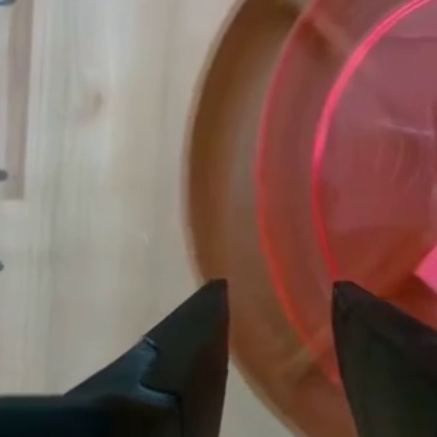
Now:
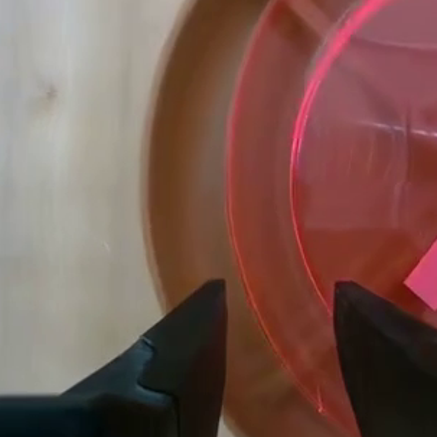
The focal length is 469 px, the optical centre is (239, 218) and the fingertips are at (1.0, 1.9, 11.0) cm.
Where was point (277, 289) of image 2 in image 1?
[300, 276]
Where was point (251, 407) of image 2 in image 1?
[274, 378]
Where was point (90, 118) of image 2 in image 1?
[131, 124]
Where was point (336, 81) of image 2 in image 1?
[355, 92]
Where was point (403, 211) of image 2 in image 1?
[414, 208]
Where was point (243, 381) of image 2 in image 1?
[269, 359]
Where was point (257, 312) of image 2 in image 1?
[282, 297]
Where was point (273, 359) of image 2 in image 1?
[294, 342]
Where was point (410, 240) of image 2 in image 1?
[420, 235]
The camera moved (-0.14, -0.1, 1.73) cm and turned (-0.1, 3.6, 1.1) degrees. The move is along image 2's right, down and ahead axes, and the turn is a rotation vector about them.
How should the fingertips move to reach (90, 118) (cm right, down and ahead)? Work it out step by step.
Same point in image 1: (131, 124)
Lens distortion: small
With the camera's turn undone = (131, 124) rotated by (0.1, -3.6, -1.1) degrees = (98, 124)
Shift in x = 98 − 90 = 8 px, too small to triangulate
Depth by eye ≈ 18.8 cm
Right of the camera = (x − centre x) × depth / focal length = (90 − 239) × 18.8 / 469 = -6.0 cm
Down from the camera = (y − centre y) × depth / focal length = (118 − 218) × 18.8 / 469 = -4.0 cm
From the fingertips = (right, down, depth) − fingertips = (-6.0, -4.0, 18.8) − (1.0, 1.9, 11.0) = (-7.0, -5.9, 7.8) cm
Would closing now pinch that exact spot? no
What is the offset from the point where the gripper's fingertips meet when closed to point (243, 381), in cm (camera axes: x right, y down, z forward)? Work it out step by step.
Same point in image 1: (269, 359)
Lens distortion: small
With the camera's turn undone = (269, 359) rotated by (0.1, -3.6, -1.1) degrees = (242, 357)
Shift in y = 357 − 381 = -24 px
Pixels from centre = 357 − 218 = 139 px
Depth = (focal length × move down − pixels from centre × move ahead) / shift = (469 × (-0.1) − 139 × 1.73) / (-24) = (-46.9 − 240.47) / (-24) = -287.37 / (-24) = 12.0 cm
Right of the camera = (x − centre x) × depth / focal length = (243 − 239) × 12.0 / 469 = 0.1 cm
Down from the camera = (y − centre y) × depth / focal length = (381 − 218) × 12.0 / 469 = 4.2 cm
From the fingertips = (right, down, depth) − fingertips = (0.1, 4.2, 12.0) − (1.0, 1.9, 11.0) = (-0.9, 2.3, 1.0) cm
Would closing now pinch that exact spot? no
